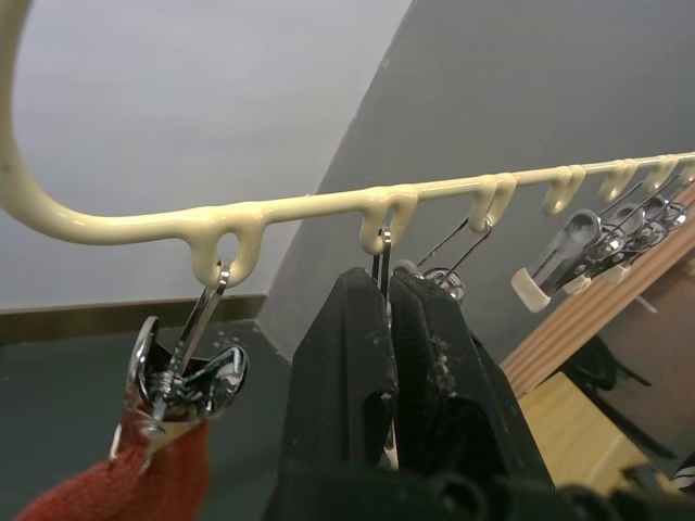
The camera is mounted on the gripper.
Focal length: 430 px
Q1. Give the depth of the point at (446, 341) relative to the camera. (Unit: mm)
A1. About 72mm from the camera.

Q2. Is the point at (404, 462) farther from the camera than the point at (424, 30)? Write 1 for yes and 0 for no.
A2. 0

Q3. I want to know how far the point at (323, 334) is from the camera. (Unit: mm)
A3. It's roughly 76mm from the lens.

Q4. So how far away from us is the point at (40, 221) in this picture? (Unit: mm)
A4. Looks like 79mm.

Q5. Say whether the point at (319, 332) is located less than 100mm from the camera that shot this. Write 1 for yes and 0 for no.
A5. 1

